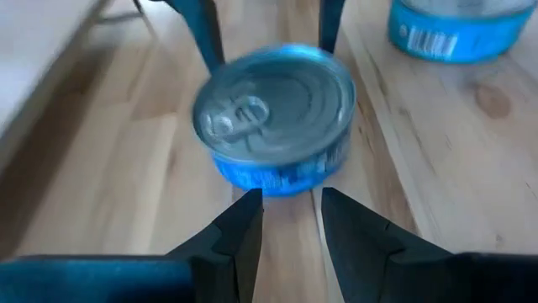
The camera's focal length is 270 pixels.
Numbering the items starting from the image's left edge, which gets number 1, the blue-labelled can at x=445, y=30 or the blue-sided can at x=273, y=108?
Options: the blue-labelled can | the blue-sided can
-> the blue-sided can
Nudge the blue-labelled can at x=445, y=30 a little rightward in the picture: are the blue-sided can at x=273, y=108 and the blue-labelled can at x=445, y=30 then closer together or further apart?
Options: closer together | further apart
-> further apart
